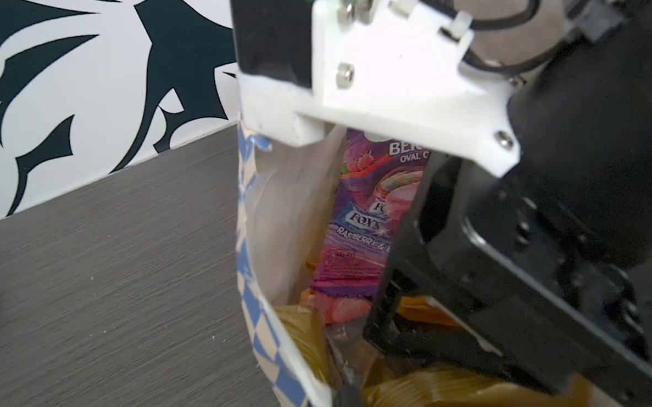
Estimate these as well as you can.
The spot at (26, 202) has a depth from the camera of 540 mm.
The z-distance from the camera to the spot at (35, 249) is 470 mm.
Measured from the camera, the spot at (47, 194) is 546 mm away.
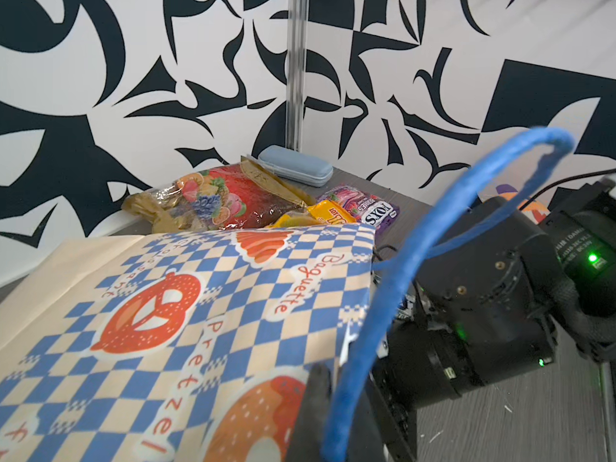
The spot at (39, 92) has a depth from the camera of 452 mm.
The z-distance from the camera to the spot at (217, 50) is 638 mm.
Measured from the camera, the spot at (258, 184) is 593 mm away.
